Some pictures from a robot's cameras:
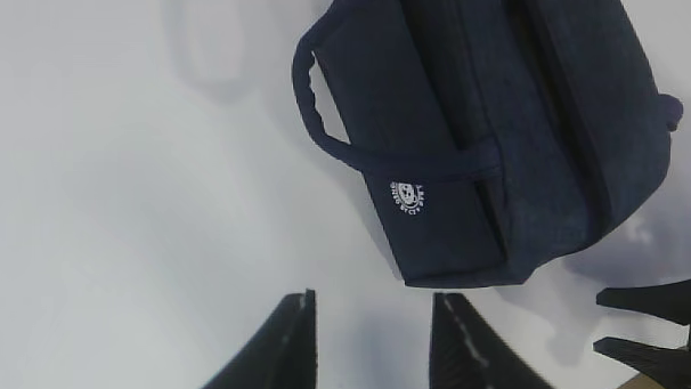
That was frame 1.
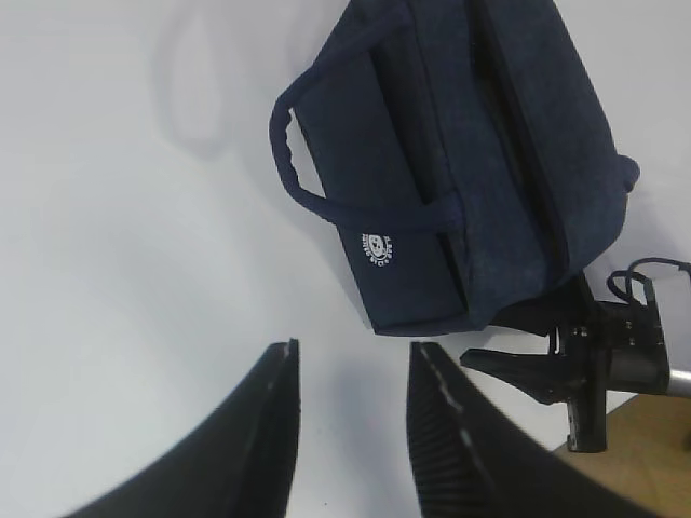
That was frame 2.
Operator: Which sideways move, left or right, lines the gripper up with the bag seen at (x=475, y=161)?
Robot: right
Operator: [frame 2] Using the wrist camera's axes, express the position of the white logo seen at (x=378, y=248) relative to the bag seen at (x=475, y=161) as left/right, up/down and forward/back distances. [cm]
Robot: 4.9 to the left, 4.7 down, 5.8 forward
